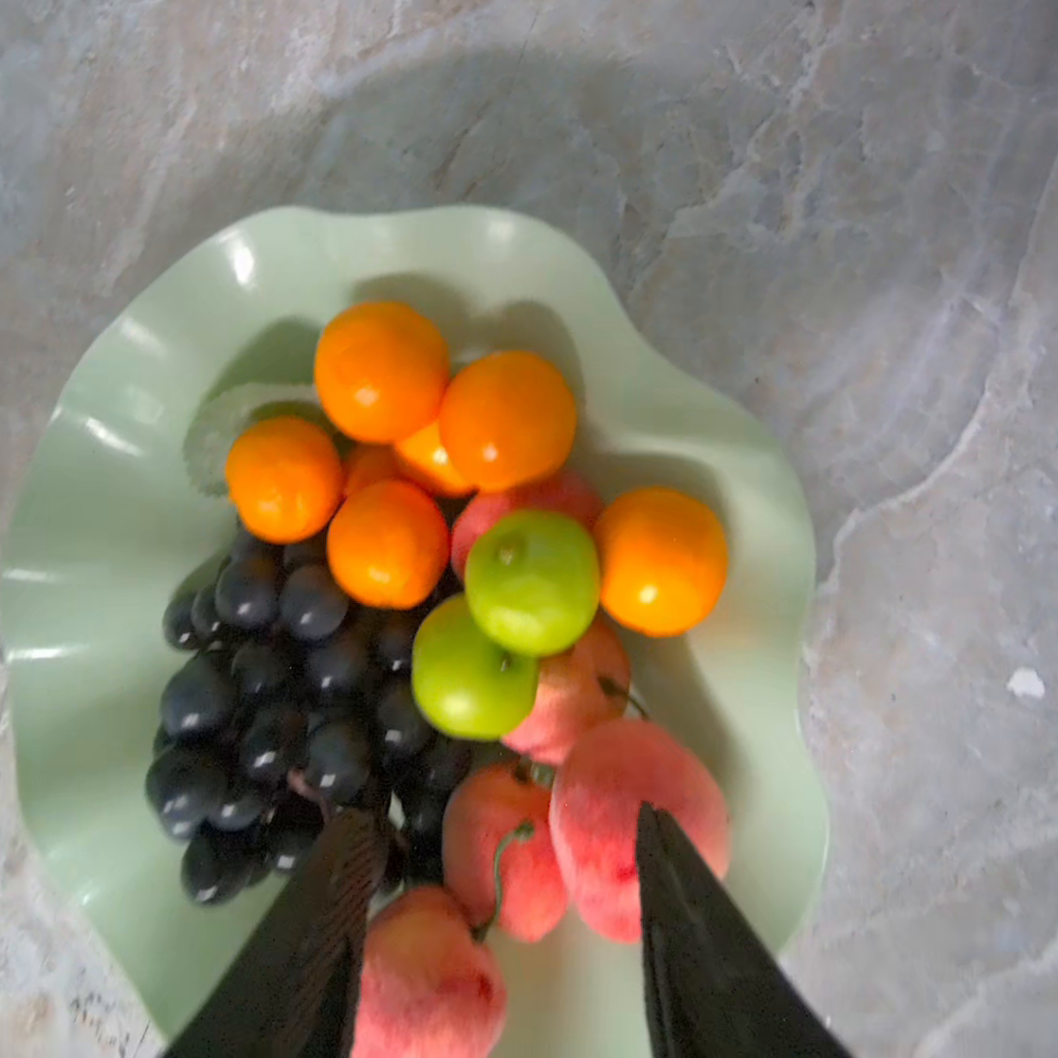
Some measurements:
Suppose the image is mirrored so that its left and right trade places. Is the stray orange at (x=284, y=475) then on the left or right side? -> right
To shove the stray orange at (x=284, y=475) toward the middle of the image, which side of it do you press on, right or left? -> left
